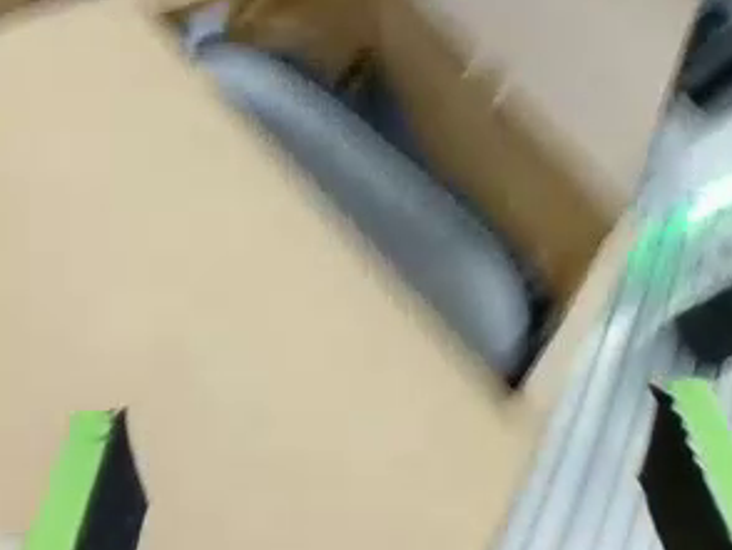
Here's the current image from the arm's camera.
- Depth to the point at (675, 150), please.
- 1013 millimetres
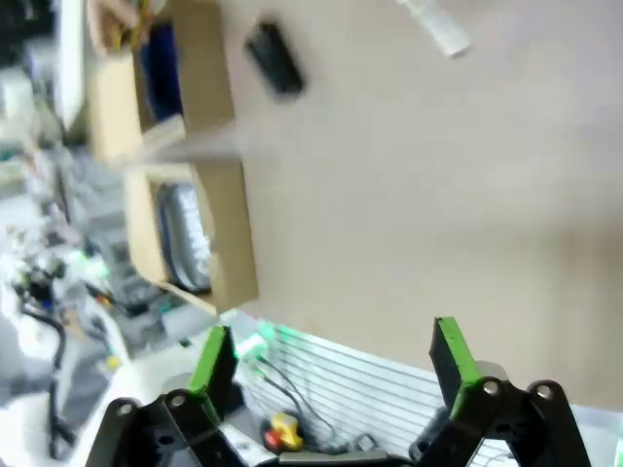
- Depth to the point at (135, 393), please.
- 611 millimetres
